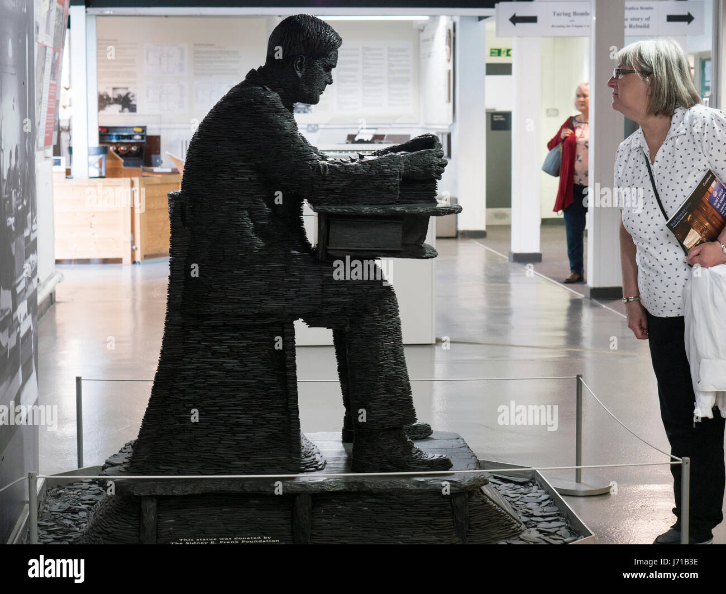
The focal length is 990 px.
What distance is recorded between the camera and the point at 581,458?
15.3ft

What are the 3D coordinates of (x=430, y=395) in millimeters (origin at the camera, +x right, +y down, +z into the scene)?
(408, 592, 5973)

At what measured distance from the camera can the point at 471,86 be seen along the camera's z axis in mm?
15750

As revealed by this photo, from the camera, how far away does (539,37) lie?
11.6 metres

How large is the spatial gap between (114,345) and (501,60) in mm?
13258

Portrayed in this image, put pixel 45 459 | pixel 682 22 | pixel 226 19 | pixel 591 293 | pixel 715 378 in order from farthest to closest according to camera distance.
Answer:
pixel 226 19
pixel 682 22
pixel 591 293
pixel 45 459
pixel 715 378

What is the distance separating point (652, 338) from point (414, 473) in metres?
1.02

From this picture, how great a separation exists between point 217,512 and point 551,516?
126cm

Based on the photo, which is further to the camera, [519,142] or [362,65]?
[362,65]

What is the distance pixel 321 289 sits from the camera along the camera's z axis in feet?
10.9

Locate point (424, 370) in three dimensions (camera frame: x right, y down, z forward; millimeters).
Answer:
(414, 497, 6676)

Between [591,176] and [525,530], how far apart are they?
21.8 feet

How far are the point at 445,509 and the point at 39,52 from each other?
19.0 ft

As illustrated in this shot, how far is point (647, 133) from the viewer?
11.4 ft

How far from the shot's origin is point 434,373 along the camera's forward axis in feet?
21.7

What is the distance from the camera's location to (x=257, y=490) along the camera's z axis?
3219 millimetres

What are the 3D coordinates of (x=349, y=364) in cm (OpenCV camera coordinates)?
(-4, 23, 340)

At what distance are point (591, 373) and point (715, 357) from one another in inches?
130

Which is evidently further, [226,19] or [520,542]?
[226,19]

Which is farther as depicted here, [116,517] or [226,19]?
[226,19]

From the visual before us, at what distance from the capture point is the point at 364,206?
328 cm

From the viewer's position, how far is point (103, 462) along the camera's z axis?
4641 mm

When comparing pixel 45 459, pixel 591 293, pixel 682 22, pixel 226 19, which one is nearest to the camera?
pixel 45 459
